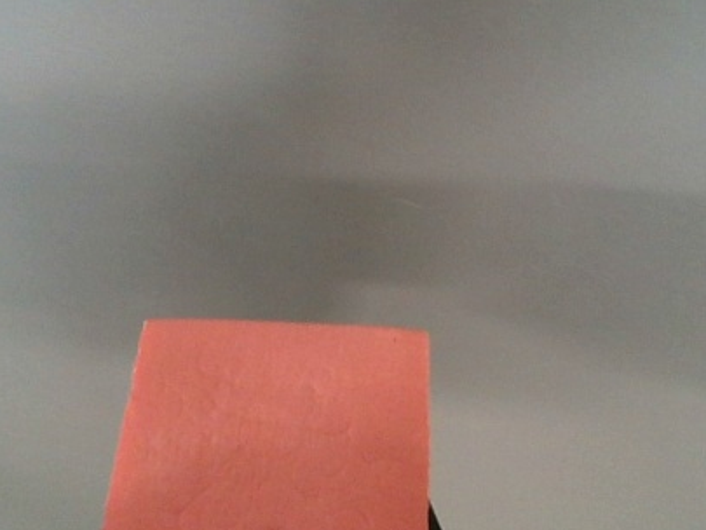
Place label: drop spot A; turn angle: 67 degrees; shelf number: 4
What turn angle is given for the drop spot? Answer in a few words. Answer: 67 degrees
Need the camera-distance difference: pixel (x=572, y=482) minus pixel (x=46, y=44). Reply in plain English. Answer: Roughly 2.3 inches farther from the camera.
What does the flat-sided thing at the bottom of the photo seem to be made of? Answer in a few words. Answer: Paper or card, perhaps foam
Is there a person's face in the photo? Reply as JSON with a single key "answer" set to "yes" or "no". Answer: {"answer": "no"}
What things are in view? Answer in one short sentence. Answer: There is a reddish-orange, roughly square object on or above a plain grey surface, with a small bit of something black at the bottom edge.
Estimate depth: the orange block located at (x=265, y=476). Reply in plain English. Answer: Looks like 5.4 inches.
